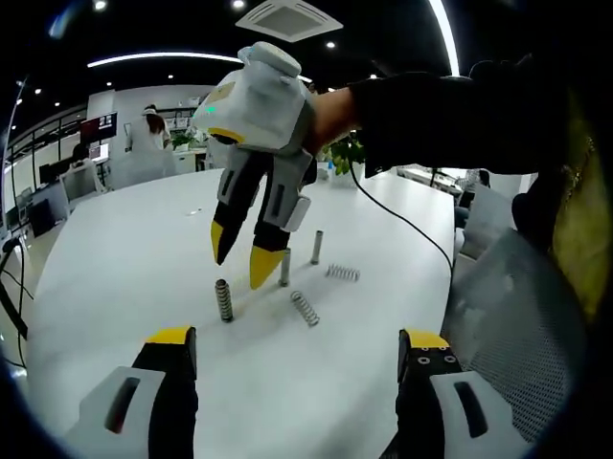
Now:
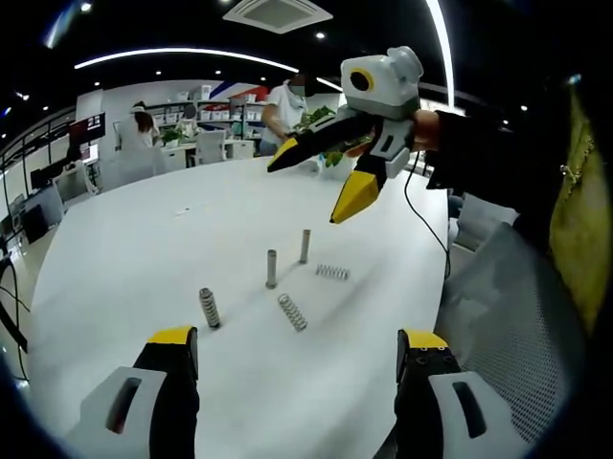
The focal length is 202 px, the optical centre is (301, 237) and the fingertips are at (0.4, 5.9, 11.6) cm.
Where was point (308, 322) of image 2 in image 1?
[320, 318]
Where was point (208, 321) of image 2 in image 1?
[221, 314]
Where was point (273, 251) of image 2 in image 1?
[288, 249]
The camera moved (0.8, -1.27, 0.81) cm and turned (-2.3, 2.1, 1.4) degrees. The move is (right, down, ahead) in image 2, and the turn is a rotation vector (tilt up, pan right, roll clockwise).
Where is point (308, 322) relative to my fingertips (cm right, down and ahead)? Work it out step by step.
Same point in image 1: (320, 318)
Lens distortion: small
Corrected for the turn = (320, 318) rotated by (2.3, -2.1, -1.4) degrees = (314, 308)
Parallax in y = 308 - 322 = -14 px
Pixels from centre = 308 - 237 = 71 px
Depth = (focal length * move down - pixels from centre * move ahead) / parallax = (202 * (-1.27) - 71 * 0.81) / (-14) = (-256.54 - 57.51) / (-14) = -314.05 / (-14) = 22.4 cm
Right of the camera: about 0.7 cm
Down from the camera: about 10.1 cm
Offset = (right, down, depth) - fingertips = (0.7, 10.1, 22.4) - (0.4, 5.9, 11.6) = (0.3, 4.2, 10.8) cm
Between the fingers? no
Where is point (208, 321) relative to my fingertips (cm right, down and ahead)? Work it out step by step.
Same point in image 1: (221, 314)
Lens distortion: too large to triangulate
Estimated depth: about 19.8 cm
Right of the camera: about -10.6 cm
Down from the camera: about 9.6 cm
Offset = (right, down, depth) - fingertips = (-10.6, 9.6, 19.8) - (0.4, 5.9, 11.6) = (-11.0, 3.7, 8.2) cm
Between the fingers? no
